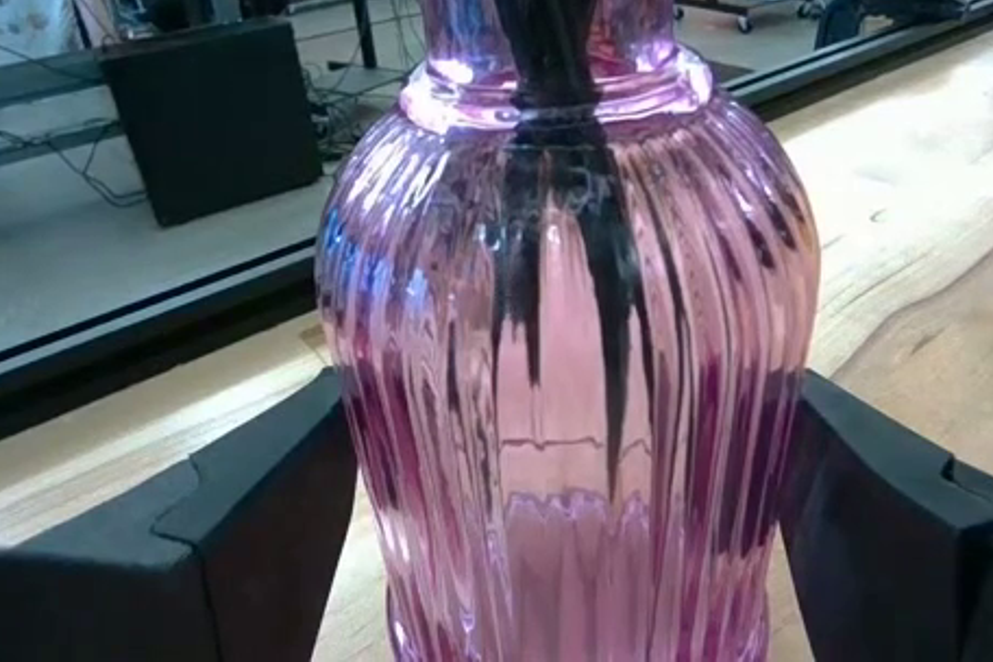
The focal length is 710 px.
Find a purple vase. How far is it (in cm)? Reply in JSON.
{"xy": [571, 255], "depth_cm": 7.2}
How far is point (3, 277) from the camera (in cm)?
215.1
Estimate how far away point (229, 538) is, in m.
0.062
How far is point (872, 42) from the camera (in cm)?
40.7
